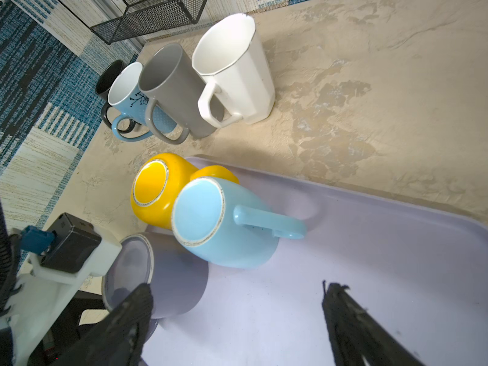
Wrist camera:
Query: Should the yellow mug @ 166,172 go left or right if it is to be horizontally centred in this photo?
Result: right
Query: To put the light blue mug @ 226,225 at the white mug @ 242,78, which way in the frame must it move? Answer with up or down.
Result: up
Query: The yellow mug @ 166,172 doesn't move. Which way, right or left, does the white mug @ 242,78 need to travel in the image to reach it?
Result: left
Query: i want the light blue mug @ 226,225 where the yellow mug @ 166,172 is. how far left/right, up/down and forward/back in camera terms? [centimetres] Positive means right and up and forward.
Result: -6.6, 4.1, 5.6
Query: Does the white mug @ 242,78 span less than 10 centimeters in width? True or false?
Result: True.
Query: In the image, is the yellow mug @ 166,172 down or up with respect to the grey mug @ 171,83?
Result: down
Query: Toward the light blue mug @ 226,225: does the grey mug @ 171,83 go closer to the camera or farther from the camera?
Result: closer
